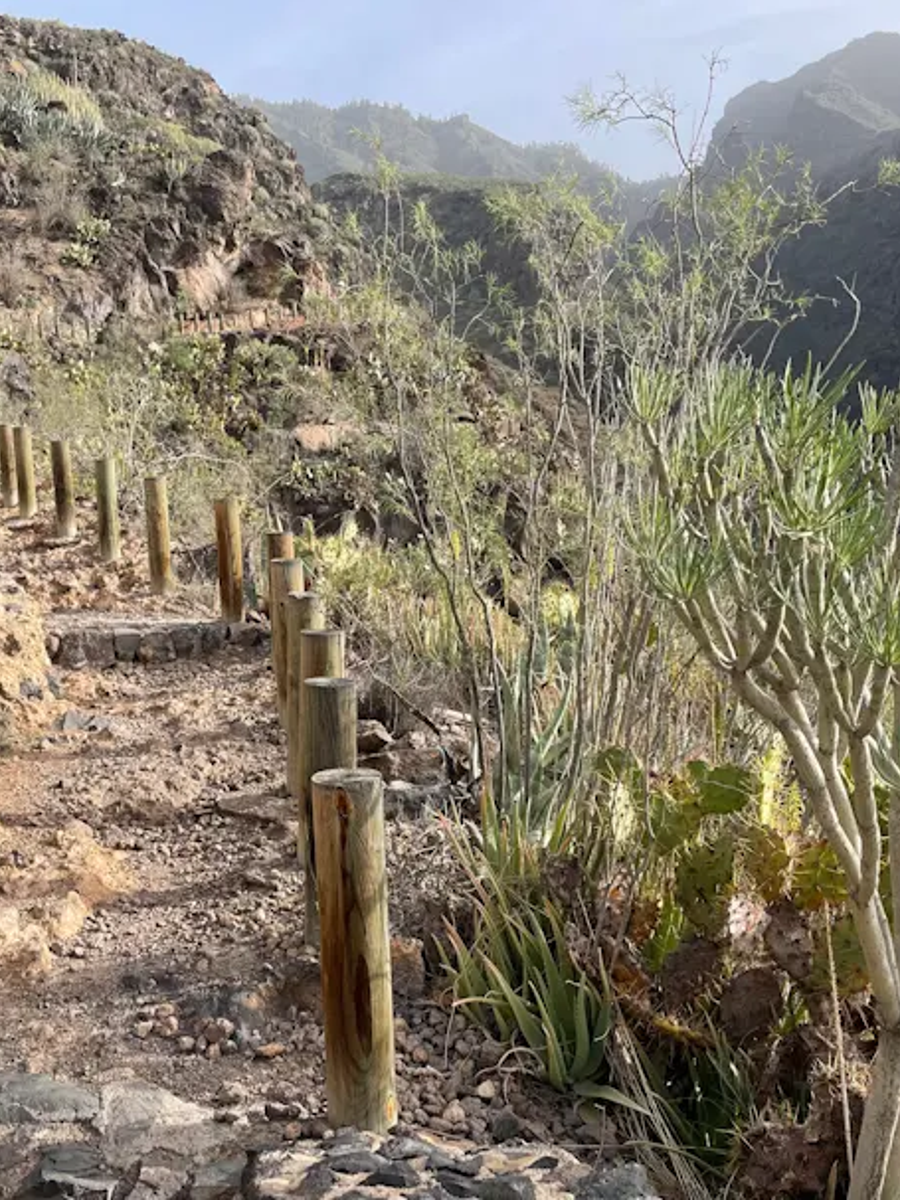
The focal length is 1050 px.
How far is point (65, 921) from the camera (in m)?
3.51
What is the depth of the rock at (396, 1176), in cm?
194.2
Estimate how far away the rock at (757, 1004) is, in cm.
236.5
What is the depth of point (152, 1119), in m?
2.30
